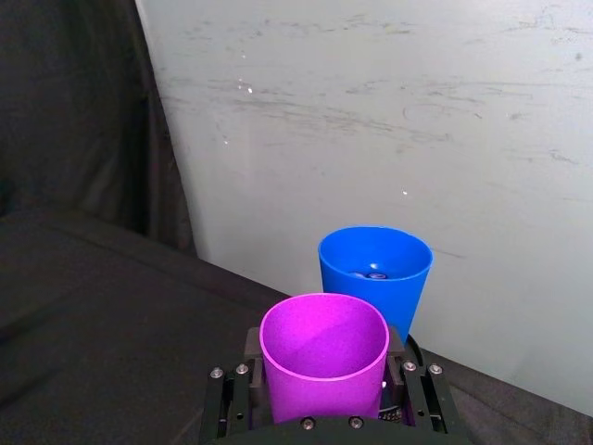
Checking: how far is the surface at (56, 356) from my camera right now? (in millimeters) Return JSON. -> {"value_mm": 375}
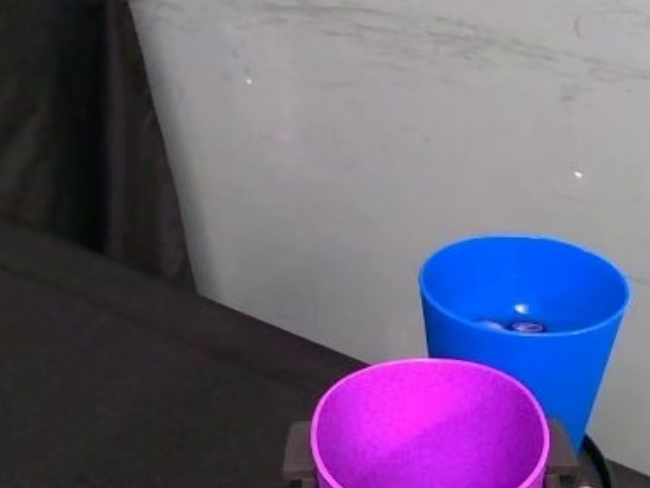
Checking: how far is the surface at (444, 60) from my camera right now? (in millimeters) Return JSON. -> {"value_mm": 617}
